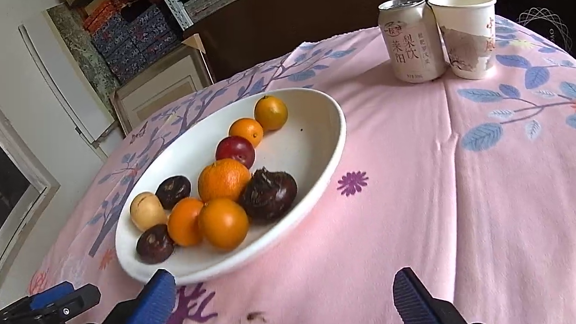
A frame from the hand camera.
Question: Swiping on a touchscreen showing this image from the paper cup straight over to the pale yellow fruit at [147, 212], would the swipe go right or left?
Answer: left

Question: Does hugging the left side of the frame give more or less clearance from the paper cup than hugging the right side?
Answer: more

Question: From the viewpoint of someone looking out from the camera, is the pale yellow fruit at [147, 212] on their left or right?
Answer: left

